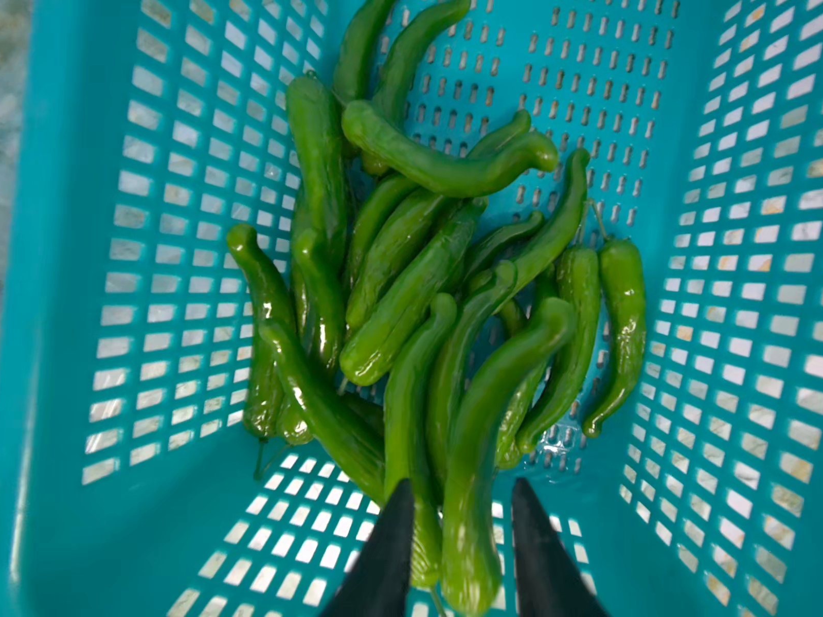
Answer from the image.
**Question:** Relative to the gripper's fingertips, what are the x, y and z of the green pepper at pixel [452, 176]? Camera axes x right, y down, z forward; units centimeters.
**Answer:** [0.1, -9.9, 4.6]

